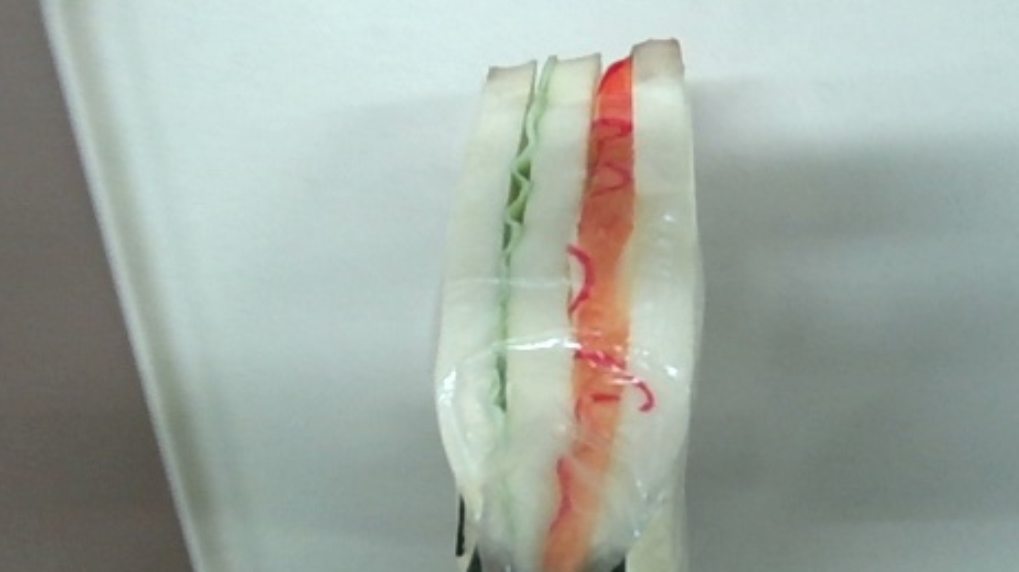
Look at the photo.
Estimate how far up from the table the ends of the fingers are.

~13 cm

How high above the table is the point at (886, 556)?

~0 cm

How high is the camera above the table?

~27 cm

